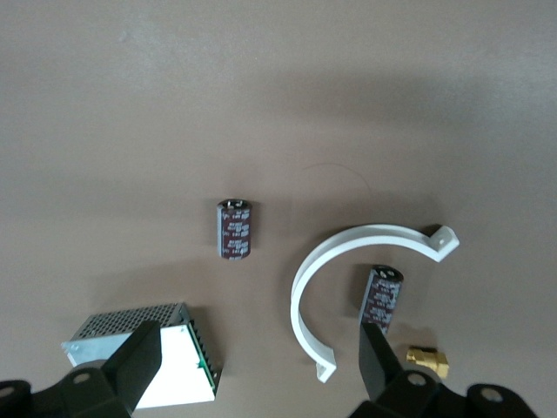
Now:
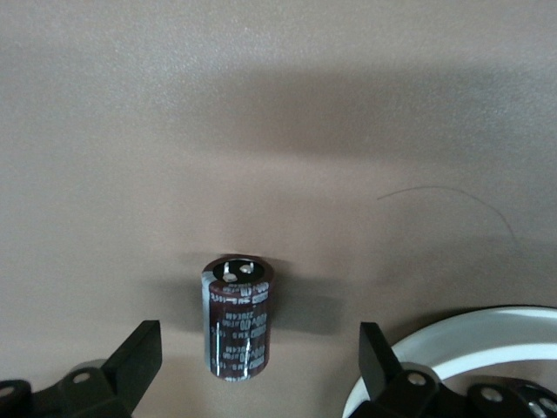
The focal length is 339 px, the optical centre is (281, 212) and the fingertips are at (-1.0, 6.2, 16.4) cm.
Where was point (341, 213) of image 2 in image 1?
[285, 177]
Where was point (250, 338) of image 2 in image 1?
[241, 236]
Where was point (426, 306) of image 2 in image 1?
[328, 226]
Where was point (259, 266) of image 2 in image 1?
[245, 203]
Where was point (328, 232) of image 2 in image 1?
[279, 187]
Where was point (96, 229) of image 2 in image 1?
[161, 186]
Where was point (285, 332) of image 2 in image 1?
[258, 239]
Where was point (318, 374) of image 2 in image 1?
[277, 261]
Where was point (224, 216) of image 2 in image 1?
[227, 179]
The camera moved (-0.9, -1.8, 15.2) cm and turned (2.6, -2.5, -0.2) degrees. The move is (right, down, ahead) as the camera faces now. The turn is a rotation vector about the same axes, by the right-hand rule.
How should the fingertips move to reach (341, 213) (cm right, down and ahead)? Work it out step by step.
Same point in image 1: (285, 177)
Lens distortion: small
Without the rotation = (285, 177) rotated by (-2.6, 2.5, 0.2) degrees = (300, 192)
Shift in x = 300 - 341 = -41 px
Pixels from centre = 300 - 281 = 19 px
Depth = (focal length * move right - pixels from centre * move ahead) / shift = (339 * (-0.9) - 19 * 15.2) / (-41) = (-305.1 - 288.8) / (-41) = -593.9 / (-41) = 14.5 cm
Right of the camera = (x - centre x) * depth / focal length = (341 - 281) * 14.5 / 339 = 2.6 cm
Down from the camera = (y - centre y) * depth / focal length = (213 - 212) * 14.5 / 339 = 0.0 cm
Offset = (right, down, depth) - fingertips = (2.6, 0.0, 14.5) - (-1.0, 6.2, 16.4) = (3.6, -6.2, -1.9) cm
Between the fingers? no
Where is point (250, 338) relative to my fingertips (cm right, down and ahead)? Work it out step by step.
Same point in image 1: (241, 236)
Lens distortion: small
Without the rotation = (241, 236) rotated by (-2.6, 2.5, 0.2) degrees = (256, 251)
Shift in y = 251 - 338 = -87 px
Pixels from centre = 251 - 212 = 39 px
Depth = (focal length * move down - pixels from centre * move ahead) / shift = (339 * (-1.8) - 39 * 15.2) / (-87) = (-610.2 - 592.8) / (-87) = -1203 / (-87) = 13.8 cm
Right of the camera = (x - centre x) * depth / focal length = (250 - 281) * 13.8 / 339 = -1.3 cm
Down from the camera = (y - centre y) * depth / focal length = (338 - 212) * 13.8 / 339 = 5.1 cm
Offset = (right, down, depth) - fingertips = (-1.3, 5.1, 13.8) - (-1.0, 6.2, 16.4) = (-0.3, -1.1, -2.6) cm
Between the fingers? maybe
